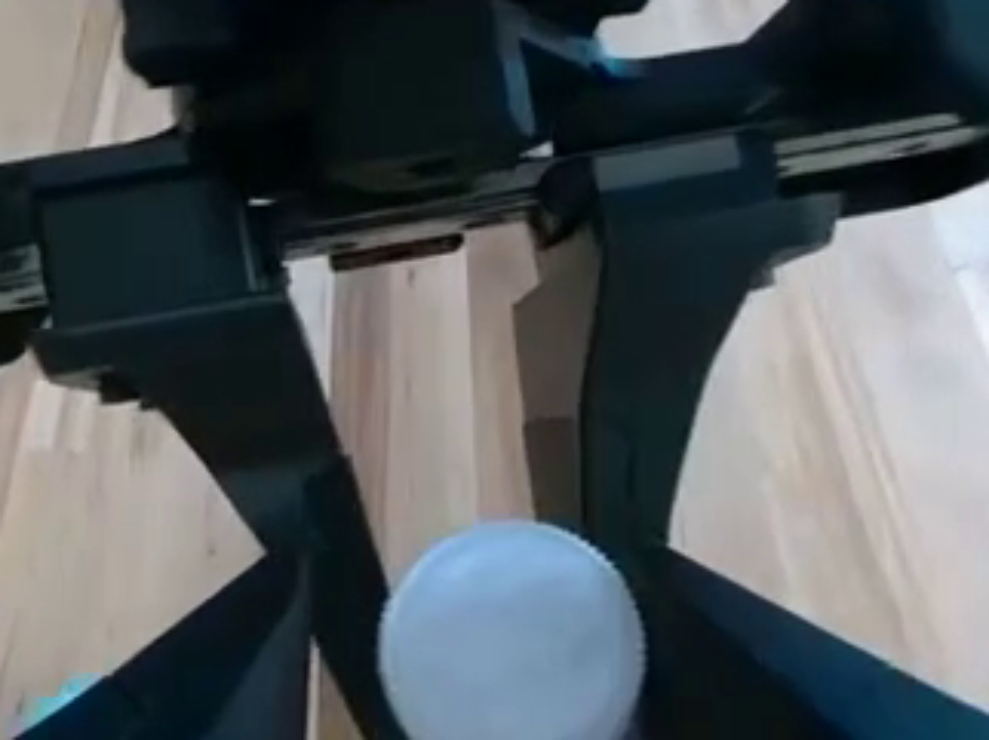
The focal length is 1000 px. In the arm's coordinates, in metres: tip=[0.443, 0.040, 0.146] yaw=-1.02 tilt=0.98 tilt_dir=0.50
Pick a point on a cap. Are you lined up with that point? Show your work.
Cap: at (508, 652)
Spot straight below the gripper: (484, 584)
Gap right in the image ≈ 0.001 m
Gap up in the image ≈ -0.009 m
Image right, in the arm's axes = (cos(yaw), sin(yaw)) = (cos(-1.02), sin(-1.02)) = (0.523, -0.852)
Image up, in the arm's axes = (-sin(yaw), cos(yaw)) = (0.852, 0.523)
Move = gap right × image right + gap up × image up = 0.001 × (0.523, -0.852) + (-0.009) × (0.852, 0.523) = (-0.007, -0.006) m
Target = tip + move = (0.443, 0.040) + (-0.007, -0.006) = (0.436, 0.034) m
Distance to move = √((-0.007)² + (-0.006)²) = 0.009 m
Lined up (within 0.02 m)? 0.009 < 0.02, so yes
